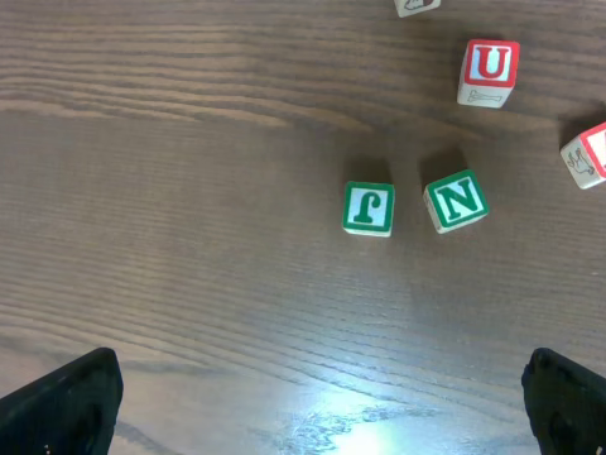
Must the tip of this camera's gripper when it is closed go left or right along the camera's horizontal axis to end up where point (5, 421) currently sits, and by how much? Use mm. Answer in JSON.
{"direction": "left", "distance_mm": 51}

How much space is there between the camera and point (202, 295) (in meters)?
0.30

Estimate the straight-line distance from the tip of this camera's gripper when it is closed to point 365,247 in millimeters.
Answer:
190

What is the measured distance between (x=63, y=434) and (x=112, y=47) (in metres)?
0.35

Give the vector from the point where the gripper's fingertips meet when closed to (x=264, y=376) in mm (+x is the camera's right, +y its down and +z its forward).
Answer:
(-29, 69, 190)

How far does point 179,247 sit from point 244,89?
0.13m

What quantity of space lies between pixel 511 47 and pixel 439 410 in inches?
9.07

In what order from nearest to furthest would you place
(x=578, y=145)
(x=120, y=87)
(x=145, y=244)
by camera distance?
(x=578, y=145), (x=145, y=244), (x=120, y=87)

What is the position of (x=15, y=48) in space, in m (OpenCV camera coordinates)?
(-0.255, -0.159, 0.371)

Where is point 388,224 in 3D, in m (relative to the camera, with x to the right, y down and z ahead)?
(0.052, -0.002, 0.248)

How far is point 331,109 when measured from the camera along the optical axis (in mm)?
297

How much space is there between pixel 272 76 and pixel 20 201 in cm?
23.5

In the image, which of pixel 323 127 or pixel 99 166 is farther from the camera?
pixel 99 166

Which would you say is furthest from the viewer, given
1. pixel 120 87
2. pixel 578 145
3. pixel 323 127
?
pixel 120 87

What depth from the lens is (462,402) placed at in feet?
0.83

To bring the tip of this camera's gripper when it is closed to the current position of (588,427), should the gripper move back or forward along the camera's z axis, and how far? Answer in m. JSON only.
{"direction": "back", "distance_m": 0.028}

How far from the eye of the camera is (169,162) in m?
0.32

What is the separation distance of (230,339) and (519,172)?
227 mm

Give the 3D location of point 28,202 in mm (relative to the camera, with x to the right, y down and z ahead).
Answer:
(-228, -21, 347)

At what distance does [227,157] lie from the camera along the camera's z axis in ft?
1.02

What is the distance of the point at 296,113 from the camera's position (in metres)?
0.30

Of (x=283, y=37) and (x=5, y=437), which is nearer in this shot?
(x=5, y=437)

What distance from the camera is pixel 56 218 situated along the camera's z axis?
1.113 ft

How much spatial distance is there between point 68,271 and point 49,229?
4.0 centimetres

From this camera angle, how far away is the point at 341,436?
0.27 meters

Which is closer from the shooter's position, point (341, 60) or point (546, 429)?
point (546, 429)

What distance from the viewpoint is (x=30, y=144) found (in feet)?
1.16
